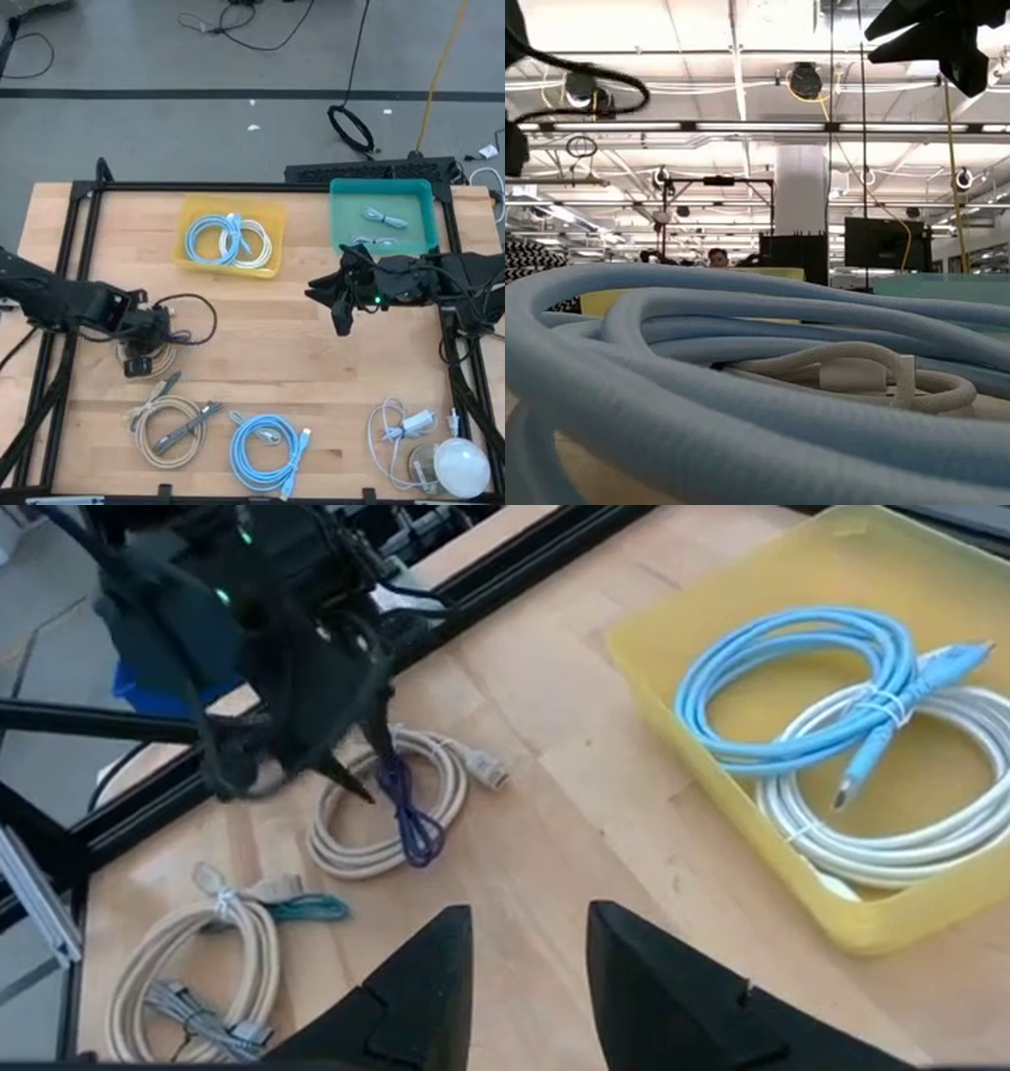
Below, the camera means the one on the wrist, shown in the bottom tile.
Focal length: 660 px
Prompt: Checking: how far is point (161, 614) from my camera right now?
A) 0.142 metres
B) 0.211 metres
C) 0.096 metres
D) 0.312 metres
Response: D)

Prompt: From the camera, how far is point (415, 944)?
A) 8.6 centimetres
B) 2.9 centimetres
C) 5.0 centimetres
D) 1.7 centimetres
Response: A)

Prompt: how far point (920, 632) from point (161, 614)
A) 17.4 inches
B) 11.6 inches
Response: A)

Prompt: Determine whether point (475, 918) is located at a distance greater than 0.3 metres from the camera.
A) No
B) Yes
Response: B)

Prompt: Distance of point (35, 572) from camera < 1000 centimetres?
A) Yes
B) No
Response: A)

